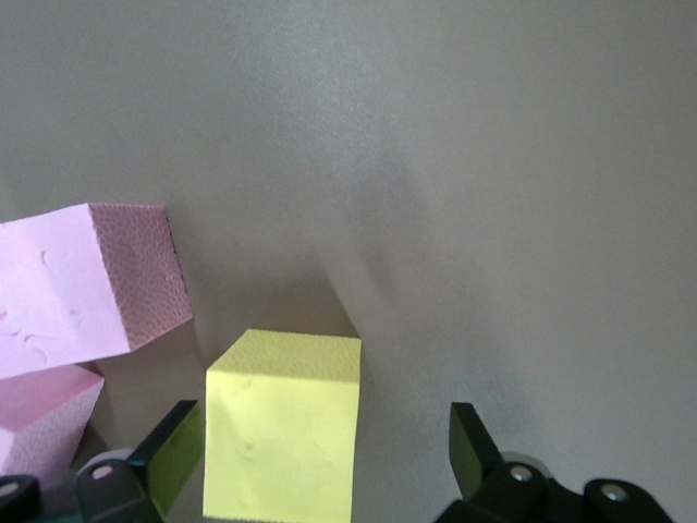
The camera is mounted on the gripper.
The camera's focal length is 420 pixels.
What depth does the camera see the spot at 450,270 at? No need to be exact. ~21 cm
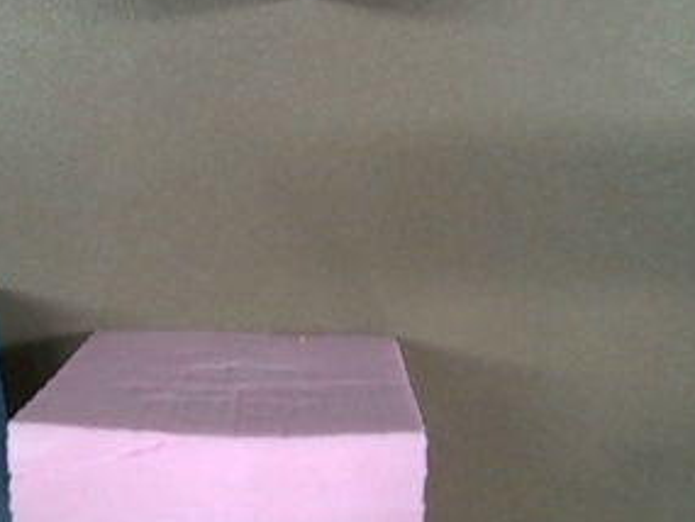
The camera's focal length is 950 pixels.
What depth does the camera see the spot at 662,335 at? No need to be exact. ~20 cm
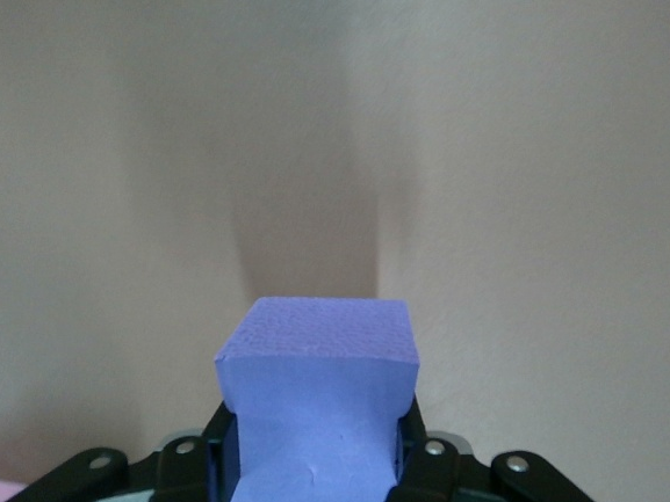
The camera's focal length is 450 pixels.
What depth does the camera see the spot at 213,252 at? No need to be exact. ~24 cm
